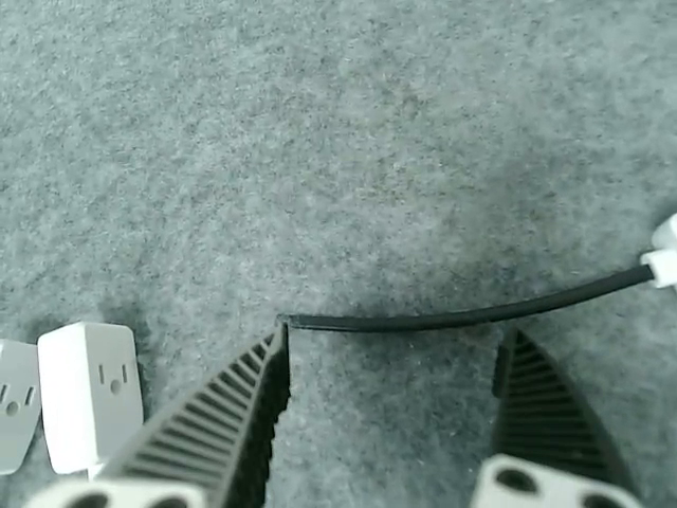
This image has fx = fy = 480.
(1) How far from the spot at pixel column 98, row 372 is the white socket block @ column 90, row 409?
Solution: approximately 0.012 m
(2) Checking: how far is the white socket block @ column 90, row 409 from my camera right now?
Solution: approximately 0.148 m
(3) From the camera, how far is the spot at pixel column 163, row 235?
Solution: approximately 0.187 m
(4) the depth at the spot at pixel column 98, row 372?
Solution: approximately 0.154 m
(5) how far away is the spot at pixel column 178, row 26 from the spot at pixel column 120, row 286
Solution: approximately 0.120 m
(6) Need to know the nearer one: the spot at pixel column 178, row 26 or the spot at pixel column 608, row 211.
Solution: the spot at pixel column 608, row 211
(7) Quick sanity check: the spot at pixel column 120, row 286 more than 0.3 m out from the camera? (yes/no)
Solution: no
